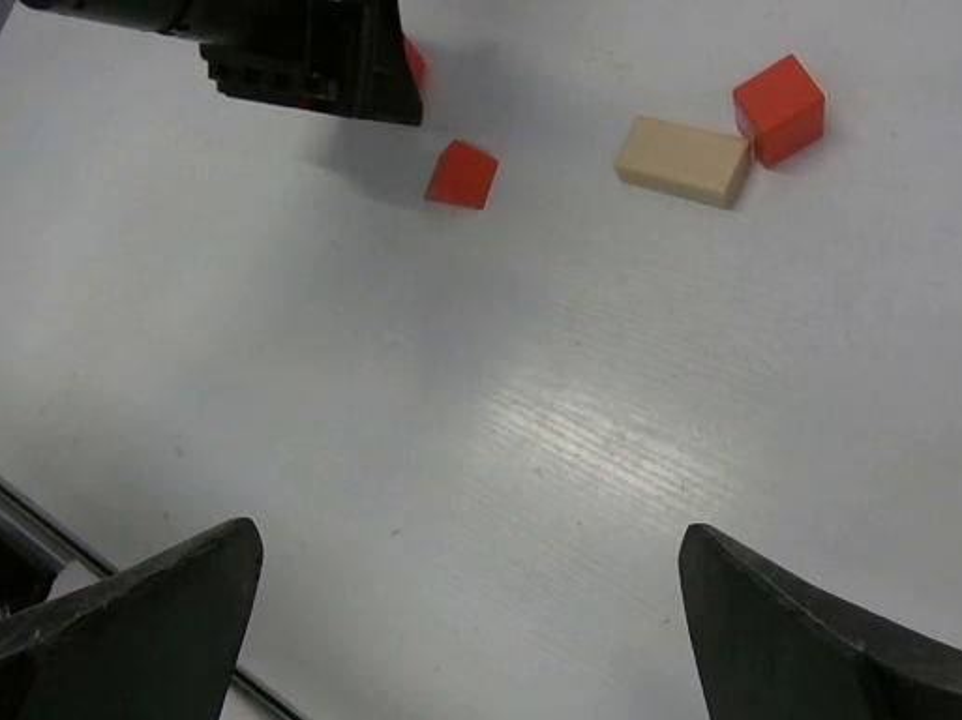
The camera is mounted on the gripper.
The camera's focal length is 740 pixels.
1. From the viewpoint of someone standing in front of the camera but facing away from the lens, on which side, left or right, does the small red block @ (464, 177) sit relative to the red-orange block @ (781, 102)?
Left.
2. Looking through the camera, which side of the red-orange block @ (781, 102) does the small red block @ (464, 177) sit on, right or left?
Left.
